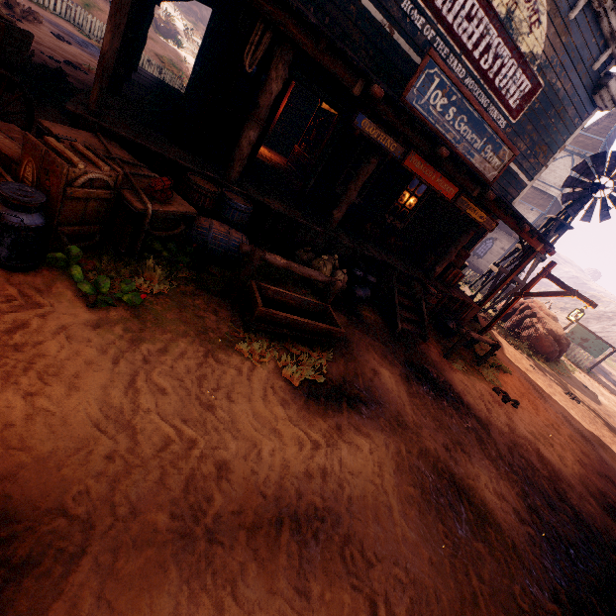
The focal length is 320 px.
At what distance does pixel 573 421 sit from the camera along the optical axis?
10.1 metres

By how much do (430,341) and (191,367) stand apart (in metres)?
6.86

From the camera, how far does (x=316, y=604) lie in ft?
7.65

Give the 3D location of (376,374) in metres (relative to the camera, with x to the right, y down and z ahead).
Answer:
(1.21, 1.18, 5.54)

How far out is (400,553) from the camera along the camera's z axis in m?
3.03

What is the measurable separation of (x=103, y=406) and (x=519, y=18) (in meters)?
11.3

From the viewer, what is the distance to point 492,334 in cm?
1319

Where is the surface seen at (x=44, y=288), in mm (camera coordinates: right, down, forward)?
(-2660, -191, 3214)

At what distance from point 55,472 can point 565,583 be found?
5.78 metres

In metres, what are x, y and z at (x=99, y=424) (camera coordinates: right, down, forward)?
(-1.64, 0.92, 2.50)

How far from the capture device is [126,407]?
271cm

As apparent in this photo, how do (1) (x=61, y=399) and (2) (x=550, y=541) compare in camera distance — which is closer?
(1) (x=61, y=399)

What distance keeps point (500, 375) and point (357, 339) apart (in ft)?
20.3

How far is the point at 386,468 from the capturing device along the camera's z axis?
12.5 ft

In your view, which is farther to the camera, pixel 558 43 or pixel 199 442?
pixel 558 43

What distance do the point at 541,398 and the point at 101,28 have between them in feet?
89.6

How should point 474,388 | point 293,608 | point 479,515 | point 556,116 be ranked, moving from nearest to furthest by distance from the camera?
1. point 293,608
2. point 479,515
3. point 474,388
4. point 556,116

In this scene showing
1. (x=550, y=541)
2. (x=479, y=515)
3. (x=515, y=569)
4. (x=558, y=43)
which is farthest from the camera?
(x=558, y=43)

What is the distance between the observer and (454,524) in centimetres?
371

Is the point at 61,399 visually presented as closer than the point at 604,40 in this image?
Yes

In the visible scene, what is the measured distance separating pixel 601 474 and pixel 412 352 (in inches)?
224

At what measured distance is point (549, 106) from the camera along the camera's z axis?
918 centimetres

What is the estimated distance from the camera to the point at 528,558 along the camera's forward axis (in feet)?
13.0
